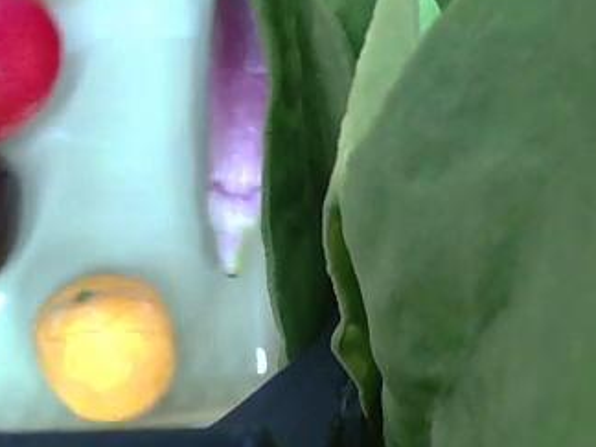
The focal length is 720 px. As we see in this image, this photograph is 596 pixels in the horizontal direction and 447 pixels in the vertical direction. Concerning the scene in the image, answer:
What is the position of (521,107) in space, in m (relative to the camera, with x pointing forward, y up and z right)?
(0.060, 0.010, 0.019)

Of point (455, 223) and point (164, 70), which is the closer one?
point (455, 223)

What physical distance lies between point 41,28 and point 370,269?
0.839ft

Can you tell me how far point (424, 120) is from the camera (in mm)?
70

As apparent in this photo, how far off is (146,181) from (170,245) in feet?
0.11

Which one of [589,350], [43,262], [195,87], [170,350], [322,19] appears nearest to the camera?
[589,350]

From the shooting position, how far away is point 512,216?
0.200 feet

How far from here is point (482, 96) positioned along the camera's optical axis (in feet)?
0.21

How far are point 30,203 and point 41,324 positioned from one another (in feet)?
0.21

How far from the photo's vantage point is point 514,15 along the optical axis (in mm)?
59

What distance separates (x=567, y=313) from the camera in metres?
0.05

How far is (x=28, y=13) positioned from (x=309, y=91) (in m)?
0.21

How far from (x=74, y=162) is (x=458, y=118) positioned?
1.020ft

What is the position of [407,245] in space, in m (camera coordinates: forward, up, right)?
(0.073, -0.002, 0.011)

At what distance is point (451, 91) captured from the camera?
6.7 centimetres

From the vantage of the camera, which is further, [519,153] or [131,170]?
[131,170]

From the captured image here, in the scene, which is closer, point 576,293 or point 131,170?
point 576,293

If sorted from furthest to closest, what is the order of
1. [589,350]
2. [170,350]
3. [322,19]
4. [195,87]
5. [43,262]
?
[195,87], [43,262], [170,350], [322,19], [589,350]

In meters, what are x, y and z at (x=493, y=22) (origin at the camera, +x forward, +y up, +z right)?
(0.062, 0.018, 0.017)

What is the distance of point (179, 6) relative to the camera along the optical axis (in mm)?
375

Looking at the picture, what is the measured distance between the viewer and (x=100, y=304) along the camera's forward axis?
12.06 inches

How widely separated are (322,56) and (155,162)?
10.33 inches

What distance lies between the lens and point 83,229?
0.35 metres
